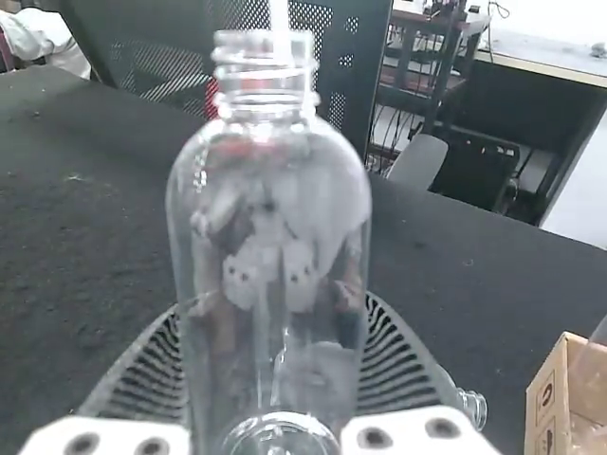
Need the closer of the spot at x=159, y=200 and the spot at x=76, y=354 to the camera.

spot at x=76, y=354

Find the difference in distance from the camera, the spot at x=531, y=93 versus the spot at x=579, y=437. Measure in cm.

134.3

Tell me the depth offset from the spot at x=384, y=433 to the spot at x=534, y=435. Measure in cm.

11.9

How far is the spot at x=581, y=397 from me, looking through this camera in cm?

23.1

